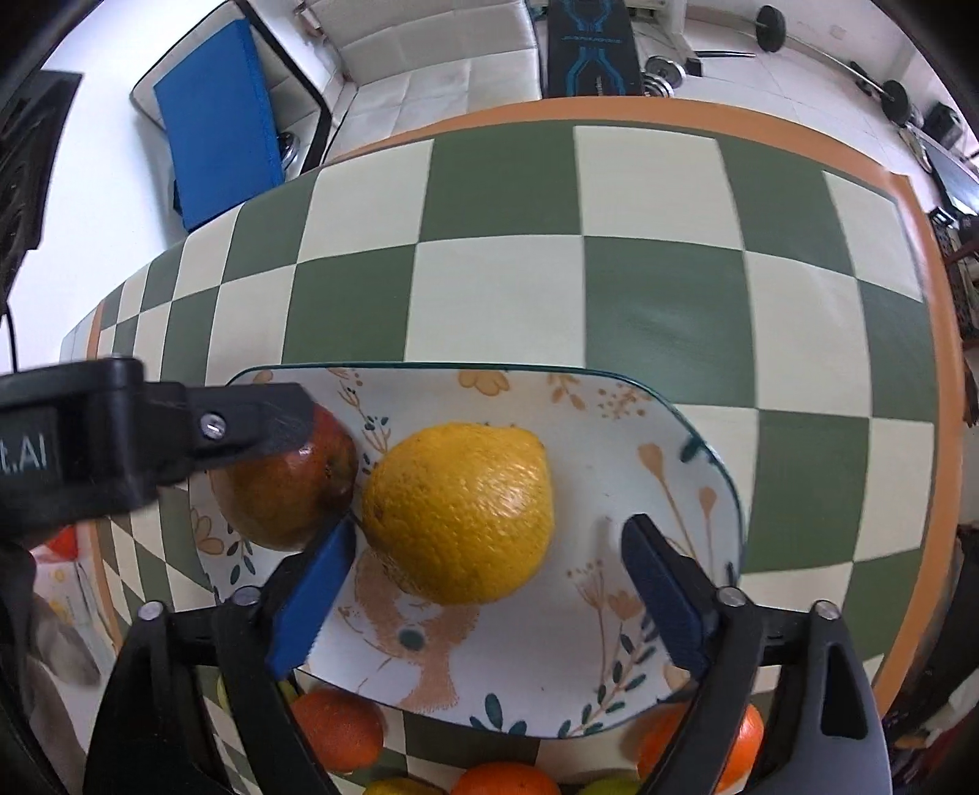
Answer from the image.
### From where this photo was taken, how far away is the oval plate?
13.8 centimeters.

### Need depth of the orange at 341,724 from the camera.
13.5 centimeters.

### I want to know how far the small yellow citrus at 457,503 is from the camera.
9.8 centimeters.

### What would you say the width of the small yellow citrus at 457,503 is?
5.7 centimeters.

